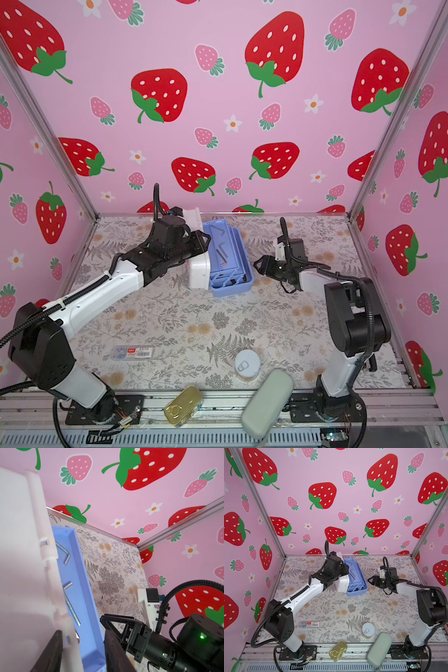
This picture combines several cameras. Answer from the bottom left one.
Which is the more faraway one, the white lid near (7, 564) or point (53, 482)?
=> point (53, 482)
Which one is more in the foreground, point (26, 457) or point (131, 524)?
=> point (26, 457)
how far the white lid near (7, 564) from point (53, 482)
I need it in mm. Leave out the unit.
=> 363
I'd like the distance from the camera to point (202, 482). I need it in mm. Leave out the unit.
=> 525
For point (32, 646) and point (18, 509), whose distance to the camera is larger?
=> point (18, 509)
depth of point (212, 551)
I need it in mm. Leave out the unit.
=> 626
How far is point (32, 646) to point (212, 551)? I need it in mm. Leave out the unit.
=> 718
